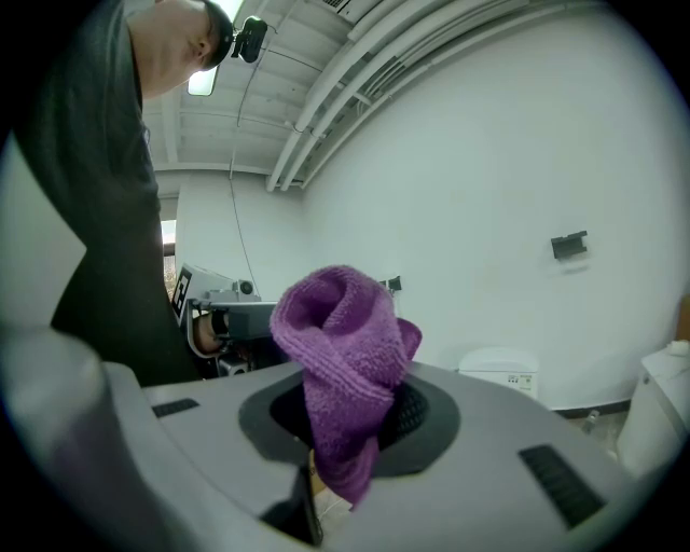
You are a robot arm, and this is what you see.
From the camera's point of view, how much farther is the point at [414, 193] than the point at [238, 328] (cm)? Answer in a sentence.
The point at [414, 193] is farther by 87.7 cm.

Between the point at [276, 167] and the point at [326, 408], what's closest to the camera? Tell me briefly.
The point at [326, 408], it seems.

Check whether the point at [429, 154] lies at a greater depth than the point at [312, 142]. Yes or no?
no

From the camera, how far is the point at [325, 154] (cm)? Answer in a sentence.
It's roughly 156.0 cm from the lens.

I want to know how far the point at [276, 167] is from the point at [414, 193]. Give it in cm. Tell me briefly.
Just about 147.0 cm.

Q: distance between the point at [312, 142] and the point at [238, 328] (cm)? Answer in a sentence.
It's about 179.1 cm.

